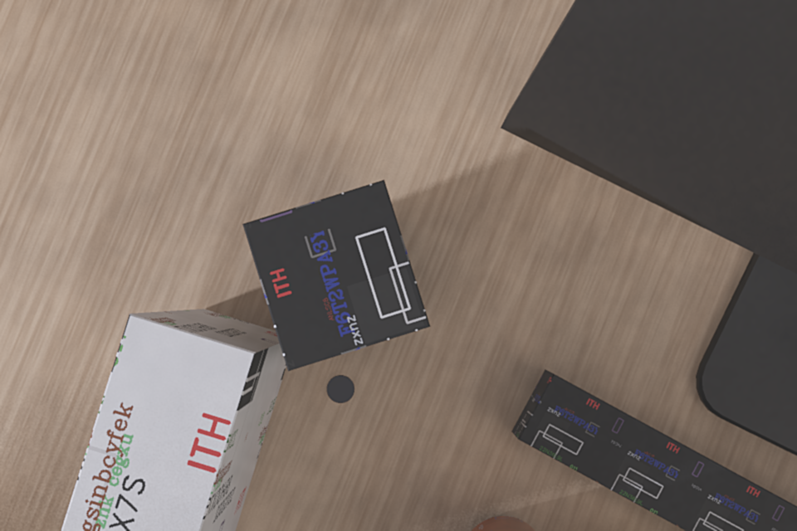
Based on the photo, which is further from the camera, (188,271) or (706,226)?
(188,271)

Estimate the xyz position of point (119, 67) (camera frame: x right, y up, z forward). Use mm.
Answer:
(-181, 128, 724)

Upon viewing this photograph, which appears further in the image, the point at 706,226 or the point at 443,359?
the point at 443,359

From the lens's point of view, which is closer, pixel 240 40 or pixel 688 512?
pixel 688 512

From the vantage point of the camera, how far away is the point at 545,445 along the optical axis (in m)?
0.677

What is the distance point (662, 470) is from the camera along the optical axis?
67.7 centimetres

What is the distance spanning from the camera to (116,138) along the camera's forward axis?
72.3cm

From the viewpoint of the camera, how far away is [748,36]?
295 mm

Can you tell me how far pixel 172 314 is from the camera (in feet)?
1.958

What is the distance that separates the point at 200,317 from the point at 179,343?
0.382ft

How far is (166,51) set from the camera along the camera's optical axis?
2.378 feet

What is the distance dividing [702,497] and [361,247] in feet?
0.966

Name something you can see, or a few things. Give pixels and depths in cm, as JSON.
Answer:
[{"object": "coin", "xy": [340, 388], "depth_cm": 71.7}]

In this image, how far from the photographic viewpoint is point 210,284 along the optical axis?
721 millimetres

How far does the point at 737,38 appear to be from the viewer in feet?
0.984

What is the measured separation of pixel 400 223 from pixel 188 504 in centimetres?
26.5

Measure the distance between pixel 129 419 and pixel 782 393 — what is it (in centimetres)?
41.4

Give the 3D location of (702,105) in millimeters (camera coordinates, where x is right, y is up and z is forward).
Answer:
(102, 53, 374)
